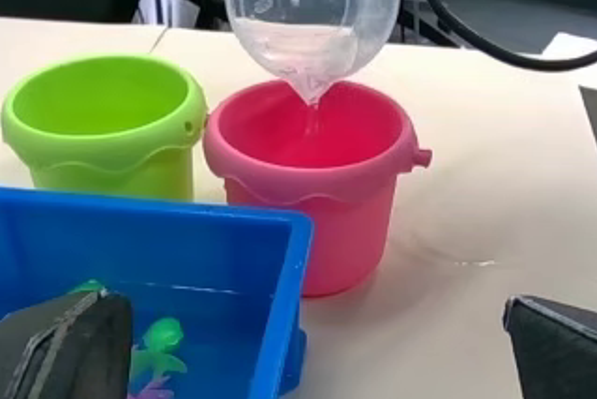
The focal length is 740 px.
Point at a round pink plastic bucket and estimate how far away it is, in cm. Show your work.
Location: (326, 150)
Opposite edges: (257, 84), (385, 240)
Size in the image = sqrt((385 - 257)**2 + (240 - 84)**2) = 202 px
Real size ~ 12.3 cm
Depth = focal length * real size / size in the image = 740 * 12.3 / 202 = 45.1 cm
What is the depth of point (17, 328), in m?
0.07
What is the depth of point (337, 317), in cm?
42.3
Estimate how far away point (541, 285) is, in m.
0.45
